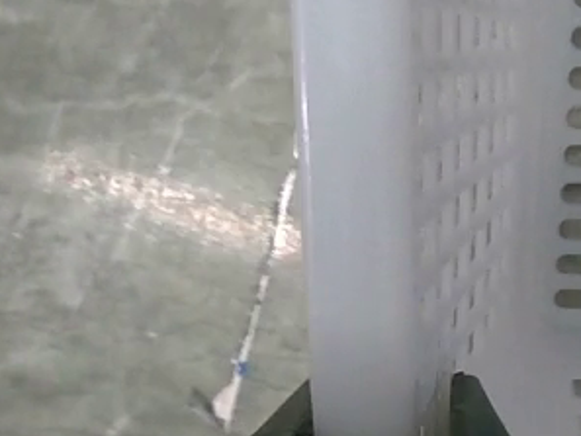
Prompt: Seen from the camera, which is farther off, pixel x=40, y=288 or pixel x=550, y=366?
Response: pixel x=40, y=288

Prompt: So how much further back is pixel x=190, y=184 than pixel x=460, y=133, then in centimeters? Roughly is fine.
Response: 9 centimetres

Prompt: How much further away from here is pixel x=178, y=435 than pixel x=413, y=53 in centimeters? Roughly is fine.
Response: 14 centimetres

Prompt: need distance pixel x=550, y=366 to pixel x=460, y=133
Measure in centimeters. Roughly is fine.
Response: 9 centimetres

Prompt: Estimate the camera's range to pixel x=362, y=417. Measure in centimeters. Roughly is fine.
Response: 11 centimetres

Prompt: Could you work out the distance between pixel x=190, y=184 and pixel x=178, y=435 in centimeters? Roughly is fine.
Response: 8 centimetres

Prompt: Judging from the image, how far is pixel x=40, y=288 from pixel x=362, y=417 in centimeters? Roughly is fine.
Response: 15 centimetres

